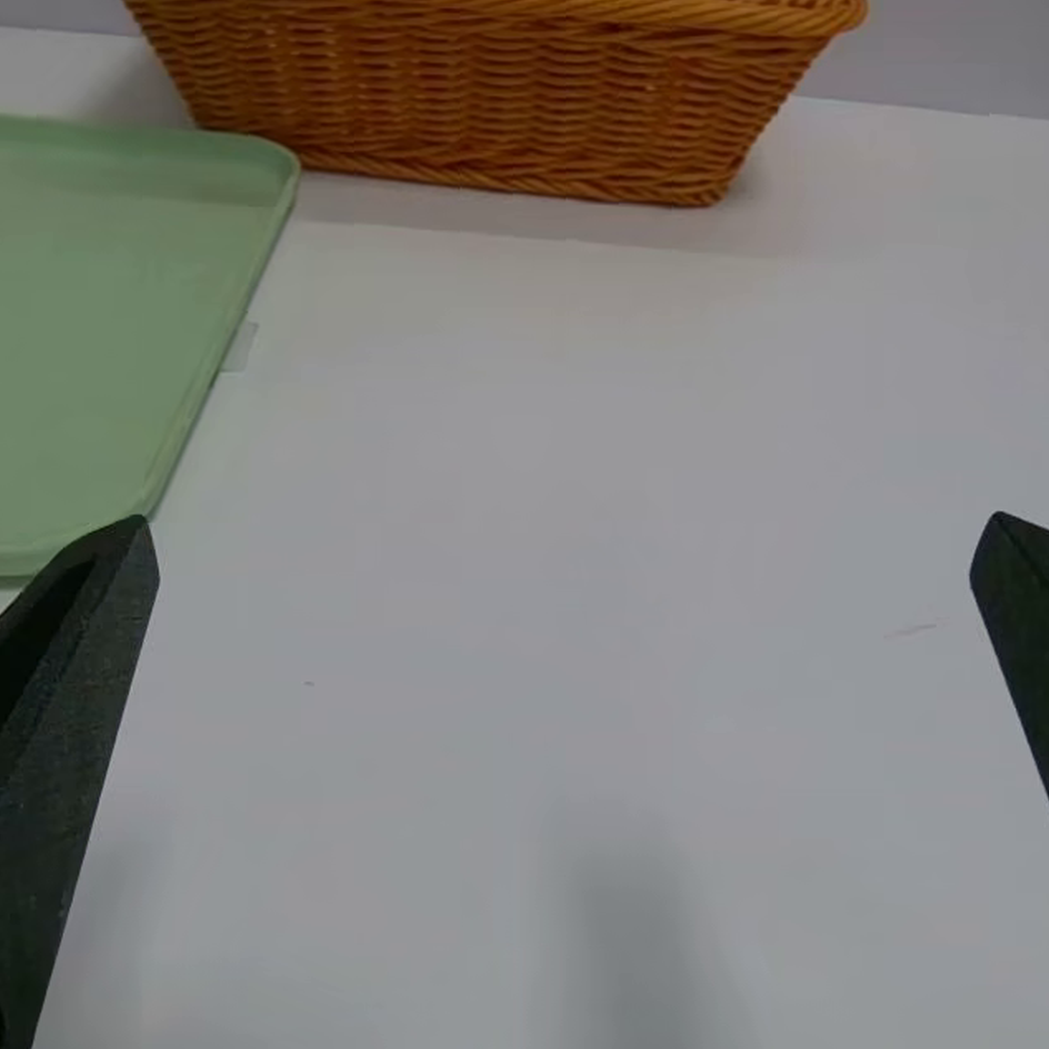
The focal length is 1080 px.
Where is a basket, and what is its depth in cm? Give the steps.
Pixel: (566, 95)
Edges: (186, 99), (781, 99)
Apparent size = 781 - 186 = 595 px
Real size ≈ 23.4 cm
Distance from the camera = focal length × real size / apparent size = 1080 × 23.4 / 595 = 42.5 cm
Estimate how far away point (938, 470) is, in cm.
32.2
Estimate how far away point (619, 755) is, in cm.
23.6
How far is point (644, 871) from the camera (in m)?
0.215
